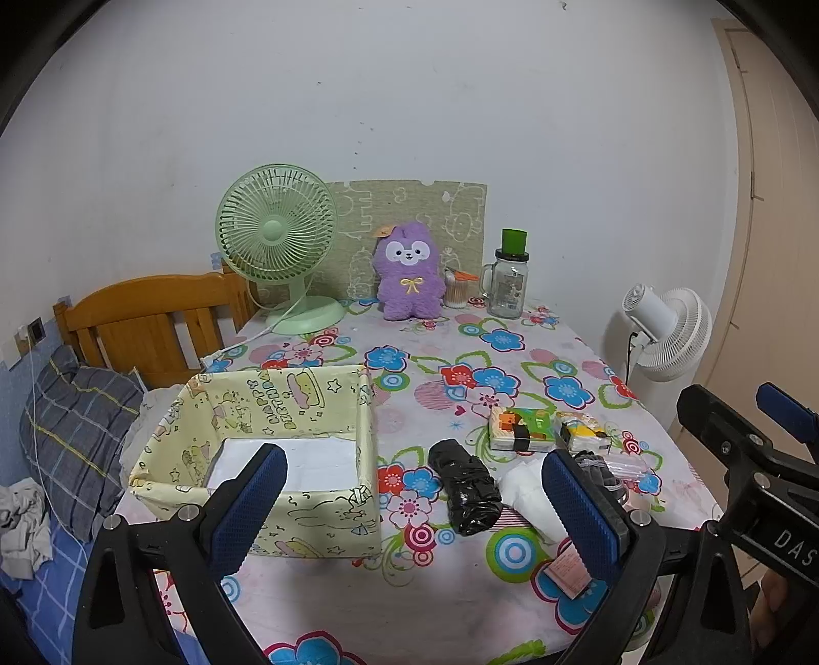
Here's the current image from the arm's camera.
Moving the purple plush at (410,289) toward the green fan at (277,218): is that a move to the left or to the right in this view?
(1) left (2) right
(1)
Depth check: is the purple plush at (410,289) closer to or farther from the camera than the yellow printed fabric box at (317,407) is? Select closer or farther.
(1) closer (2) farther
(2)
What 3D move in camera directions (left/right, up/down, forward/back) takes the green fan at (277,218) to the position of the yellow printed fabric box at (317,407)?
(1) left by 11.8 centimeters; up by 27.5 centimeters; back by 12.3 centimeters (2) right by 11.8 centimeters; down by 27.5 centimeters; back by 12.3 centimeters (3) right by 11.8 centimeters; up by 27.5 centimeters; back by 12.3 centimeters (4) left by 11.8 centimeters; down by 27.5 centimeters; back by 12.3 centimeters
(2)
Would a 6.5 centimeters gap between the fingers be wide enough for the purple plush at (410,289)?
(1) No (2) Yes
(1)
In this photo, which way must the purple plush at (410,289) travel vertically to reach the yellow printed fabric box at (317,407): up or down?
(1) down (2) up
(1)
